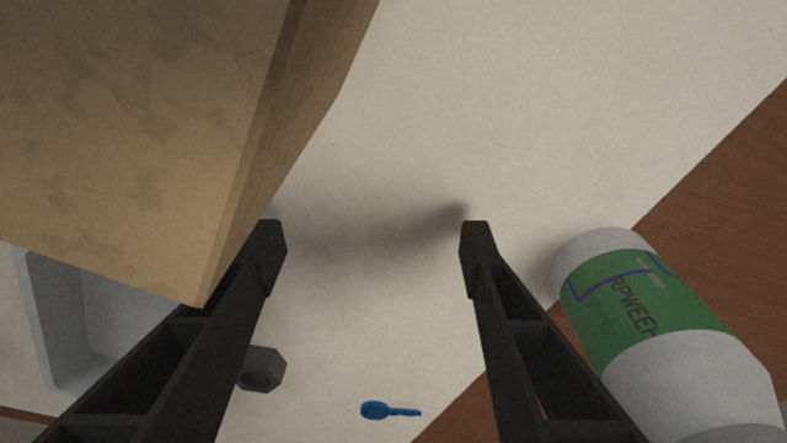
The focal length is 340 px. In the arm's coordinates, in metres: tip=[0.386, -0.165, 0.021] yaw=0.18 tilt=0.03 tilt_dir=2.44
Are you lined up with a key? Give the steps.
Key: pixel (384, 410)
Where the gripper would land: (375, 215)
Gap right in the picture: about 0.001 m
Gap up in the picture: about -0.153 m
Picture right, in the arm's axes = (cos(yaw), sin(yaw)) = (cos(0.18), sin(0.18)) = (0.984, 0.179)
Picture up, in the arm's axes = (-sin(yaw), cos(yaw)) = (-0.179, 0.984)
Move = gap right * picture right + gap up * picture up = 0.001 * (0.984, 0.179) + (-0.153) * (-0.179, 0.984) = (0.028, -0.150) m
Goal = tip + move = (0.386, -0.165) + (0.028, -0.150) = (0.414, -0.315) m
Distance to move = sqrt(0.028^2 + (-0.150)^2) = 0.153 m
Lined up (within 0.02 m)? 0.153 >= 0.02, so no
